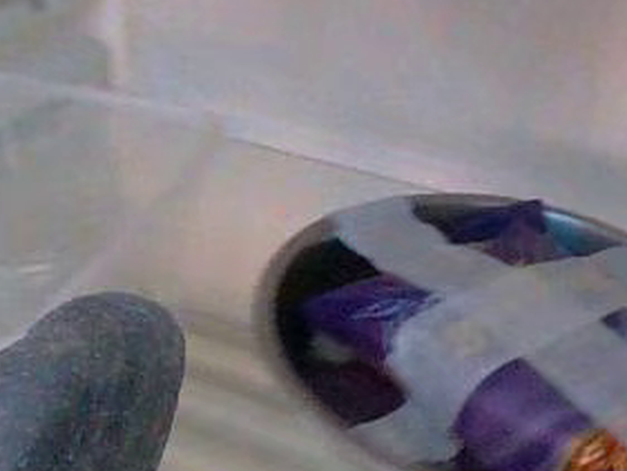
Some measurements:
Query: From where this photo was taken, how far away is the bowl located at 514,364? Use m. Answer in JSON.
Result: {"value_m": 0.243}
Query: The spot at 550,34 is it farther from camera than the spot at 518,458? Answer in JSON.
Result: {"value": true}
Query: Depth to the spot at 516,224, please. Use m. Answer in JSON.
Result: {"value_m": 0.319}
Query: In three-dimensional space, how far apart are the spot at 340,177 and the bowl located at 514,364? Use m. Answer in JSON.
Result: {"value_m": 0.221}
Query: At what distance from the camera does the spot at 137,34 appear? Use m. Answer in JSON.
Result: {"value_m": 0.460}
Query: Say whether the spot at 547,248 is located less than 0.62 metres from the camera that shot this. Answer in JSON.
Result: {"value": true}
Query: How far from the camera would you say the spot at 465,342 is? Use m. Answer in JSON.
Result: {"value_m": 0.251}
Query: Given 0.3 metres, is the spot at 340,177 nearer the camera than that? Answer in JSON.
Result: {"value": false}
